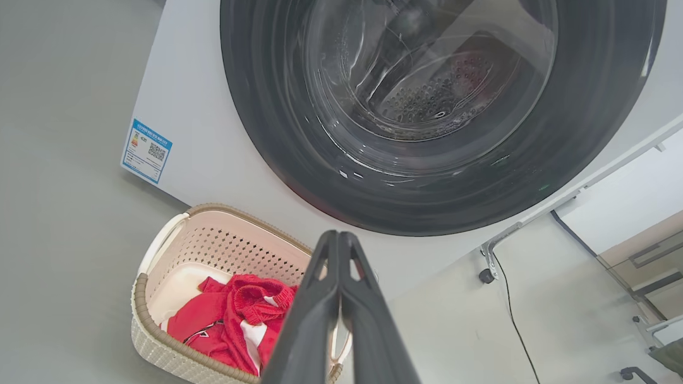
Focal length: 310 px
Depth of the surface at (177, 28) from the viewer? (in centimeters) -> 36 cm
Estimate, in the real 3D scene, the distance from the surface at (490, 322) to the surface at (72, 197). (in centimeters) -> 113 cm
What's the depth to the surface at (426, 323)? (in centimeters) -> 80 cm
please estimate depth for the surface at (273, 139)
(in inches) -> 16 in
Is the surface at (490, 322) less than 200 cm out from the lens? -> yep
